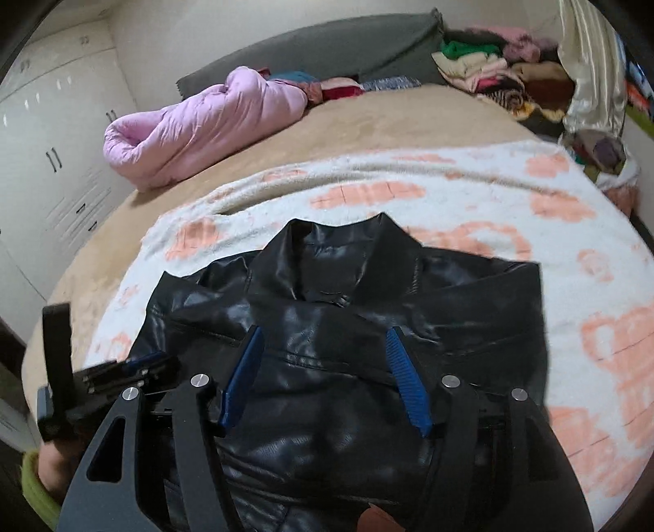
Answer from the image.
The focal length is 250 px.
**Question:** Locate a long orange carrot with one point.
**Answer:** not in the image

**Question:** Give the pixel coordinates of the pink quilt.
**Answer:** x=196, y=127

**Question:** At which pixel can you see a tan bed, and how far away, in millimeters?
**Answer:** x=388, y=118, 728 mm

